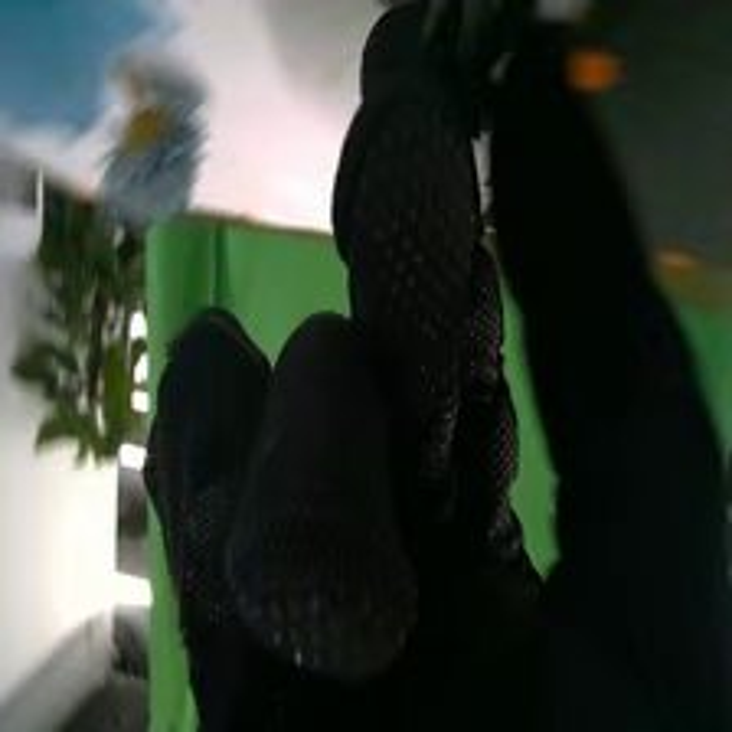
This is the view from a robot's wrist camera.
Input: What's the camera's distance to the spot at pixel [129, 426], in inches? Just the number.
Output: 92.6
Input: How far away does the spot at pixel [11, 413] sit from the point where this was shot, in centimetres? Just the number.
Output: 207.2
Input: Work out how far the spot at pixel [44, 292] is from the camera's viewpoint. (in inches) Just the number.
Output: 86.1
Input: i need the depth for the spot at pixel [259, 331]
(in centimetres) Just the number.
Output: 124.5
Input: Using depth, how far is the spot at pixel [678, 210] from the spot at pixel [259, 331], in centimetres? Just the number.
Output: 121.7
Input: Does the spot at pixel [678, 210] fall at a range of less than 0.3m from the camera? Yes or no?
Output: yes
